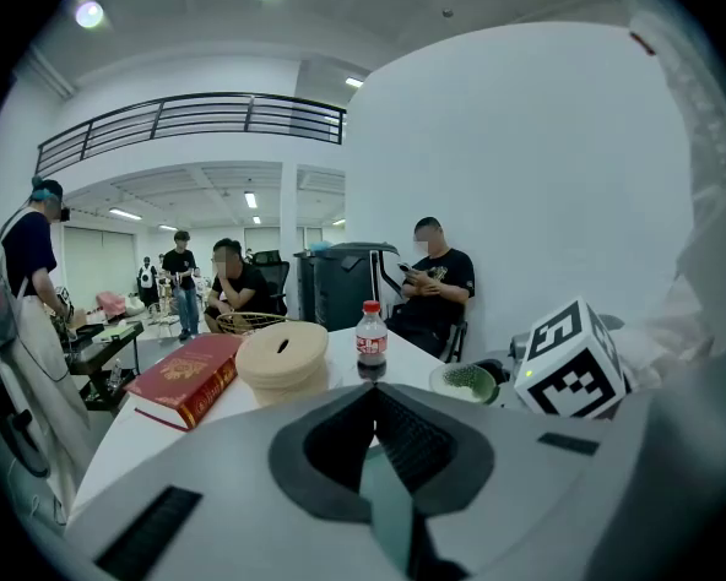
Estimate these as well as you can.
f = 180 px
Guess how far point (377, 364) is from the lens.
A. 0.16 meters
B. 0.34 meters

B

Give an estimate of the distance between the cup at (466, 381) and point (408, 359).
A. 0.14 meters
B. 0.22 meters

B

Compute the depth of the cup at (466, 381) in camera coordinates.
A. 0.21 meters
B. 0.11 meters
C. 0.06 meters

A

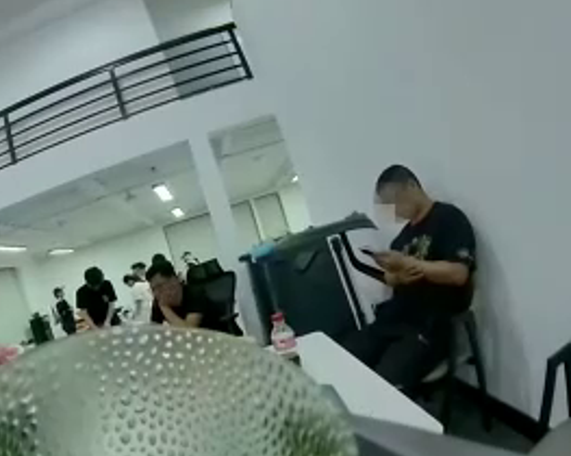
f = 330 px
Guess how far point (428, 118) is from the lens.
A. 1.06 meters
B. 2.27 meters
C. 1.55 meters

C

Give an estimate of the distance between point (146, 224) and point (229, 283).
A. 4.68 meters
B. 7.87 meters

A

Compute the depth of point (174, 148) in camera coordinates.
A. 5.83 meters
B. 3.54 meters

B

